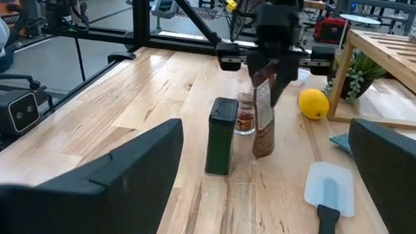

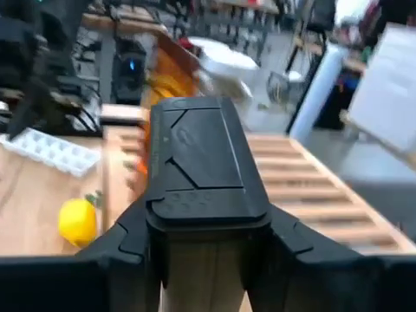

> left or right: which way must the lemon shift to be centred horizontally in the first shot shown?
left
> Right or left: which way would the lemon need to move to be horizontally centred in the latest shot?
right
